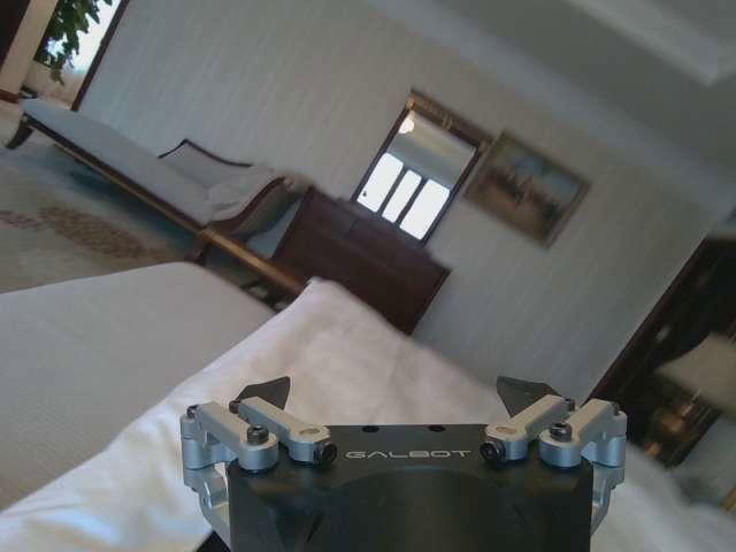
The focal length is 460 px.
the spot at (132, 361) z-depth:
3.1 ft
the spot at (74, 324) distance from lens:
3.1 ft
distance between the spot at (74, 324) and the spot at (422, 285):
8.0 ft
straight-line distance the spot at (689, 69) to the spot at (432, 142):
5.3 ft
